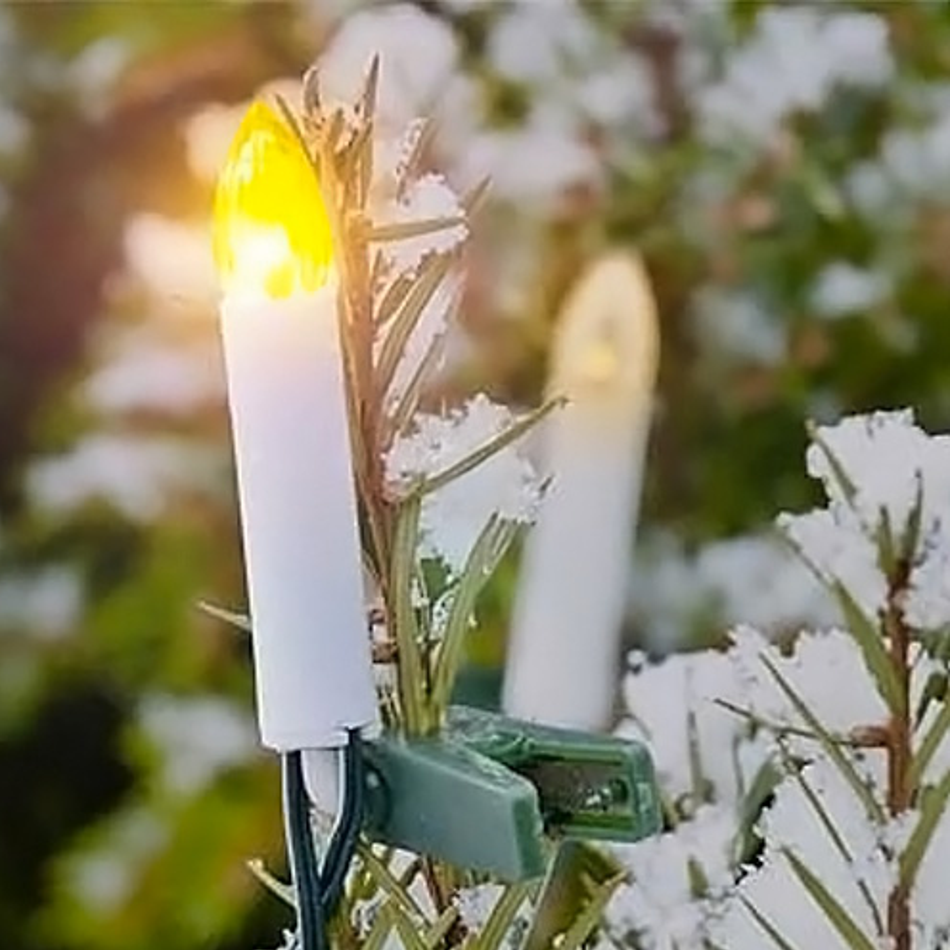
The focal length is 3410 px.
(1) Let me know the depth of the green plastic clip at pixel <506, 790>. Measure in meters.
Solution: The green plastic clip at pixel <506, 790> sits about 0.496 m away.
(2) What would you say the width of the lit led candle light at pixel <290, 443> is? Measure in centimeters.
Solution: Looks like 1.6 cm.
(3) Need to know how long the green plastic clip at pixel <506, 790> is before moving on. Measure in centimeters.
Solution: I make the green plastic clip at pixel <506, 790> about 4.3 cm.
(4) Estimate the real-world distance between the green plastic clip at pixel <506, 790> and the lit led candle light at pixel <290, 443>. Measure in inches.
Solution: Around 2.4 in, point to point.
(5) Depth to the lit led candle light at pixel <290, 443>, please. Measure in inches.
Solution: That's 19.8 in.
